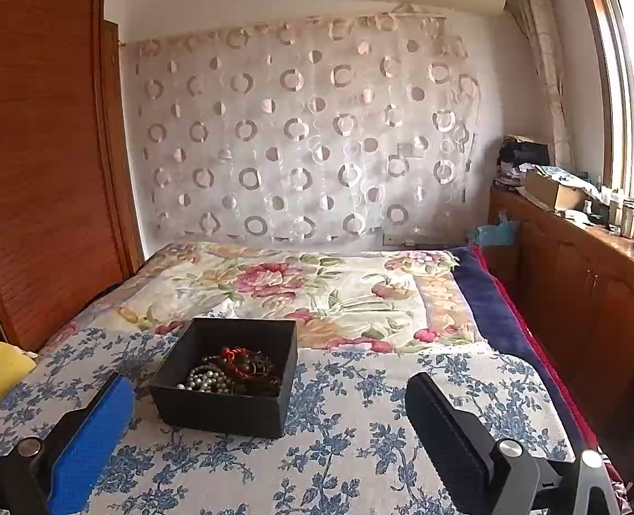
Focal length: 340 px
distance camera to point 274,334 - 14.8 in.
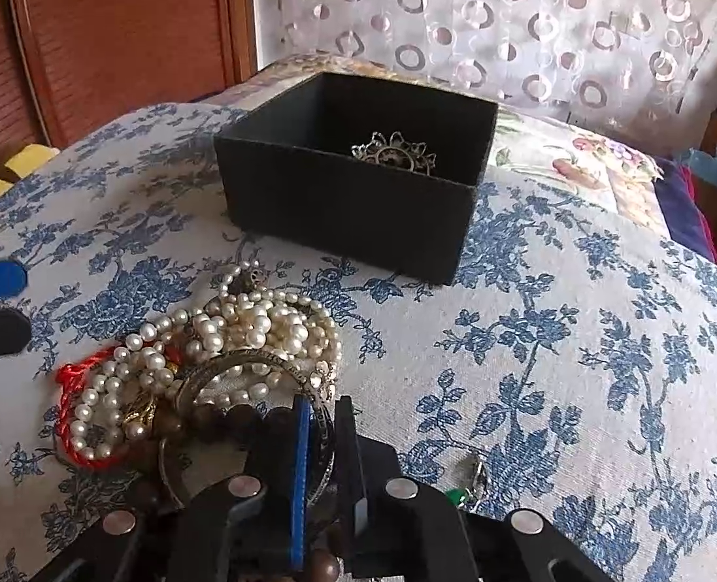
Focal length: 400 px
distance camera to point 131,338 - 6.0 in.
